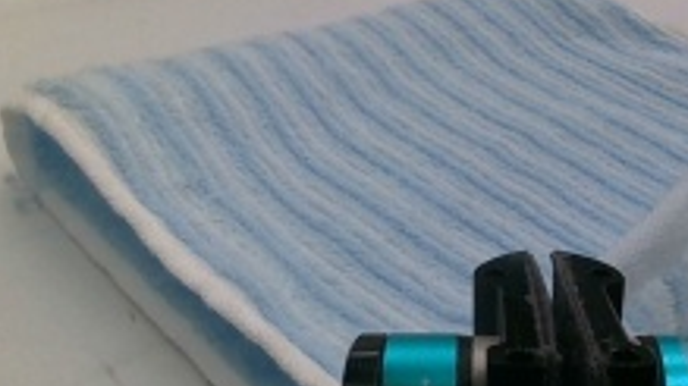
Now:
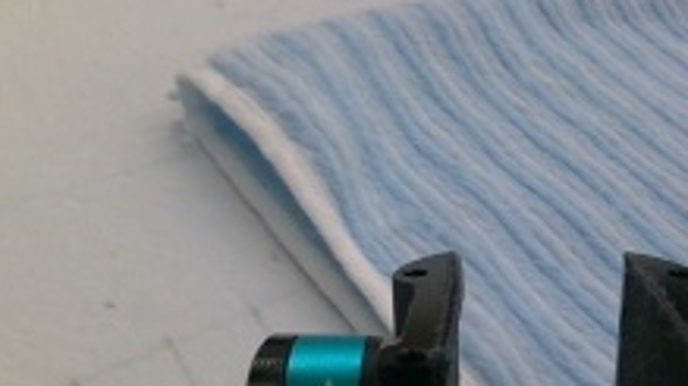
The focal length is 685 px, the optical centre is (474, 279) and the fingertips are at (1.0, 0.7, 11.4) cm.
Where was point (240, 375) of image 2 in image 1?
out of view
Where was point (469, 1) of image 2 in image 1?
[306, 37]
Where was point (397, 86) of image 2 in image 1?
[243, 120]
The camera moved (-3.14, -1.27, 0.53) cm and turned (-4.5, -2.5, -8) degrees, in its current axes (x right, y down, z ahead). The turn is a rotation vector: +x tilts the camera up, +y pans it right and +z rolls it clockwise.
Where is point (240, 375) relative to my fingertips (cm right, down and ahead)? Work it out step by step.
In image 1: out of view, so can't triangulate
Estimated depth ≈ 14.9 cm
Right of the camera = (x - centre x) * depth / focal length = (240 - 474) * 14.9 / 685 = -5.1 cm
Down from the camera = (y - centre y) * depth / focal length = (375 - 279) * 14.9 / 685 = 2.1 cm
Offset = (right, down, depth) - fingertips = (-5.1, 2.1, 14.9) - (1.0, 0.7, 11.4) = (-6.1, 1.4, 3.5) cm
Between the fingers? no
